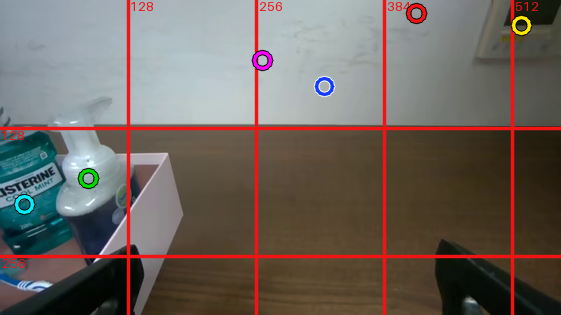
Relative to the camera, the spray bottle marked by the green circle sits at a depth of 245 millimetres.
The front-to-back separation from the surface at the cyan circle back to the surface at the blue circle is 293 millimetres.
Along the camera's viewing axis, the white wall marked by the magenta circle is 571 millimetres out.
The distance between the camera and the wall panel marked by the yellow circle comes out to 493 millimetres.
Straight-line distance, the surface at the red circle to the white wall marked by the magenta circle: 295 millimetres.
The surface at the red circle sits 508 millimetres from the camera.
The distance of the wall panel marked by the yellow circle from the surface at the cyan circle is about 771 millimetres.
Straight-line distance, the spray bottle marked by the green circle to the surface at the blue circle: 461 millimetres.
